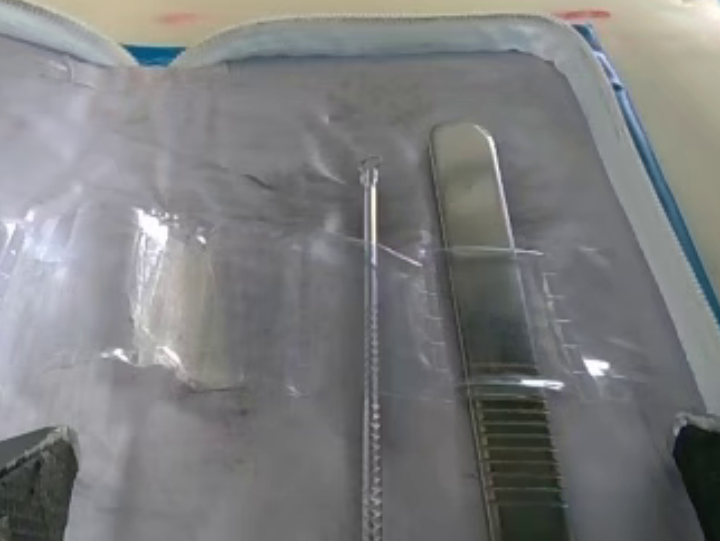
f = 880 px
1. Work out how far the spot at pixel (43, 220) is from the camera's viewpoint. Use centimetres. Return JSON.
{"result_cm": 13.6}
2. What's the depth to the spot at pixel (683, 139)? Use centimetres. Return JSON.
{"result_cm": 17.6}
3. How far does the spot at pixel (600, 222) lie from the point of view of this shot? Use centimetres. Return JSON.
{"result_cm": 14.7}
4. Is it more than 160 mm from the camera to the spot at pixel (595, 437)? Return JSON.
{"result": false}
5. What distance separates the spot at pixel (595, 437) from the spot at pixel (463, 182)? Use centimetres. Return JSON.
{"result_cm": 5.3}
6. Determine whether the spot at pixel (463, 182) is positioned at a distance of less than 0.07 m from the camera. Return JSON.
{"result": false}
